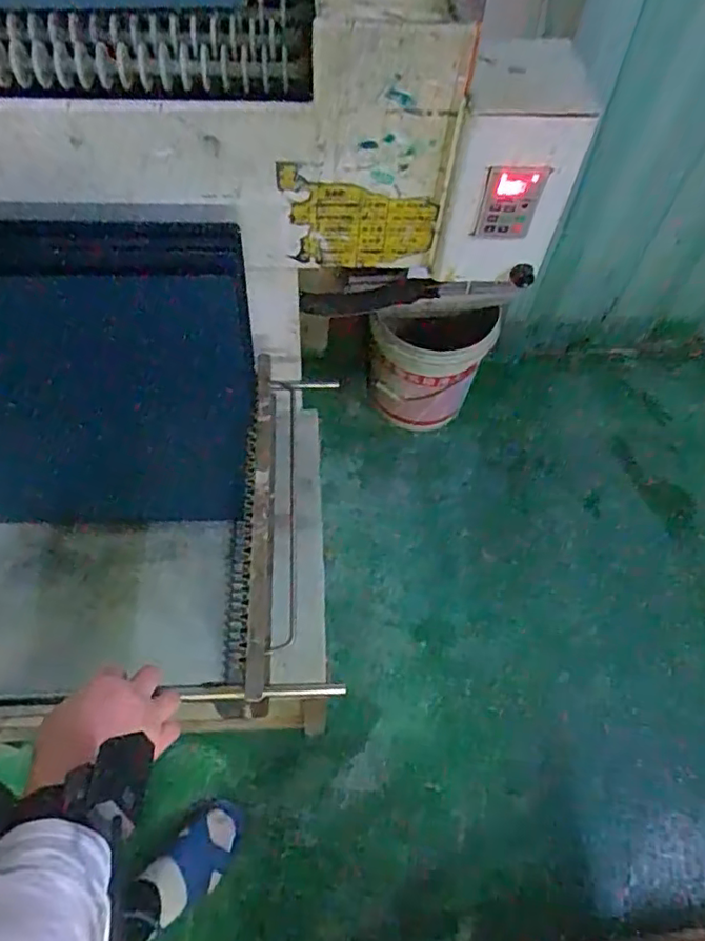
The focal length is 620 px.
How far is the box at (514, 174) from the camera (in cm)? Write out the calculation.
Opposite edges: (545, 38), (492, 281)
Real span ≈ 26.7 cm
Apparent span = √((545 - 492)² + (281 - 38)²) = 249 px
Depth = focal length × real span / apparent span = 620 × 26.7 / 249 = 66.5 cm
